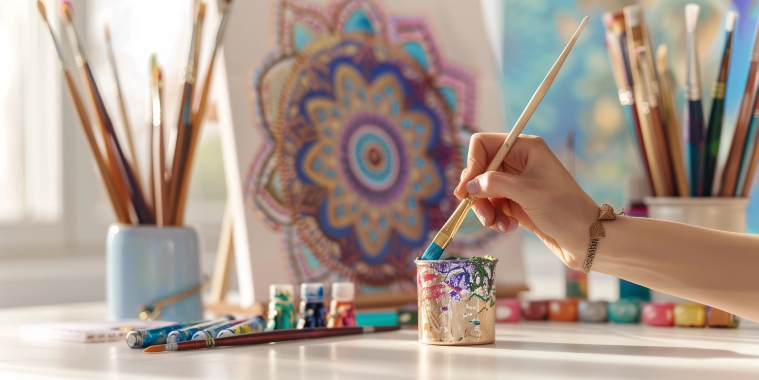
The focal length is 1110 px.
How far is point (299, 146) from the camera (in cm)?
126.5
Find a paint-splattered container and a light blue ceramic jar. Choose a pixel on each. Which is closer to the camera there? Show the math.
Paint-splattered container: pixel (457, 301), depth ≈ 95.1 cm
Light blue ceramic jar: pixel (152, 270), depth ≈ 113.8 cm
Depths: 95.1 < 113.8
Closer to the camera: paint-splattered container
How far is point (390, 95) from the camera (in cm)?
136.7
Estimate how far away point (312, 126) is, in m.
1.282
